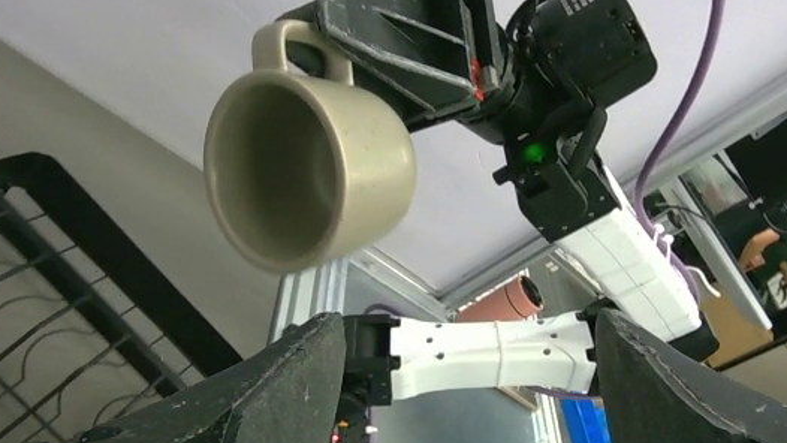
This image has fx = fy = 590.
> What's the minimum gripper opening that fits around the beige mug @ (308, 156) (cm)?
roughly 6.8 centimeters
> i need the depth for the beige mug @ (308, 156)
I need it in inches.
Estimated at 8.8 inches.
